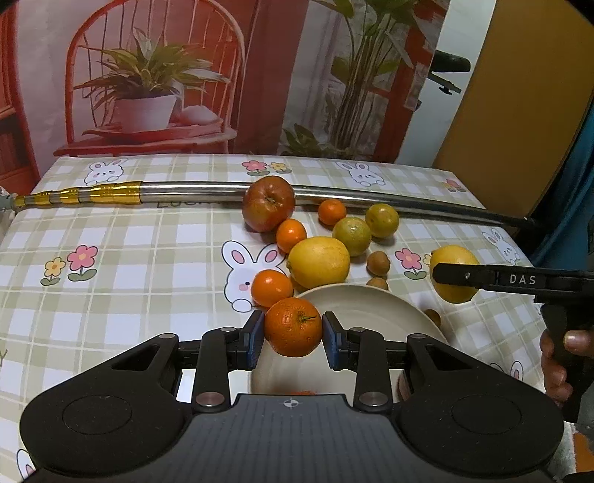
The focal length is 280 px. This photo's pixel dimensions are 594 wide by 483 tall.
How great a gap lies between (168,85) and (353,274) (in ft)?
1.742

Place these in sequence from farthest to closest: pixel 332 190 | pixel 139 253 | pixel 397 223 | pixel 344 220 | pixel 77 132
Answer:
pixel 77 132
pixel 332 190
pixel 397 223
pixel 344 220
pixel 139 253

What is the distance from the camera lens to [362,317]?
0.264 meters

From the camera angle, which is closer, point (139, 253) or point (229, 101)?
point (139, 253)

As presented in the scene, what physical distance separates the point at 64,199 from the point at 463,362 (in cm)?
44.5

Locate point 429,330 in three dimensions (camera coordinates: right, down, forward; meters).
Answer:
(0.141, 0.080, 0.248)

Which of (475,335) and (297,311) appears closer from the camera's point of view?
(297,311)

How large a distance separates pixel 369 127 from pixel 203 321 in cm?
67.5

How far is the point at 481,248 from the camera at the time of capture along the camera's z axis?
40.6cm

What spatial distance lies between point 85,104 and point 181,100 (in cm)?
23.2

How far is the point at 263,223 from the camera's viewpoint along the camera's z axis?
303 mm

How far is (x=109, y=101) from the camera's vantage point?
1.448 ft

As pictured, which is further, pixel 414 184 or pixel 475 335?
pixel 414 184

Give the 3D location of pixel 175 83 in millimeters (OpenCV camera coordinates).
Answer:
(-248, -358, 476)

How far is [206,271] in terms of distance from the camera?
0.916ft

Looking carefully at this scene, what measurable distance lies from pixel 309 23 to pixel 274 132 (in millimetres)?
293

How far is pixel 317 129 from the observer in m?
0.672

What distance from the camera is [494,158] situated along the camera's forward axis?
0.523 metres

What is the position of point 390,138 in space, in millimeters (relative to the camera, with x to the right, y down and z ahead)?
(294, -333, 732)

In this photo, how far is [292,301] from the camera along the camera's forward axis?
0.493 ft

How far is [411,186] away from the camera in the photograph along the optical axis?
50.4cm

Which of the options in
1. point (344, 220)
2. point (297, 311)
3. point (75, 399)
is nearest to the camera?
point (75, 399)

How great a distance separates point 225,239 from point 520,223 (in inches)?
25.94
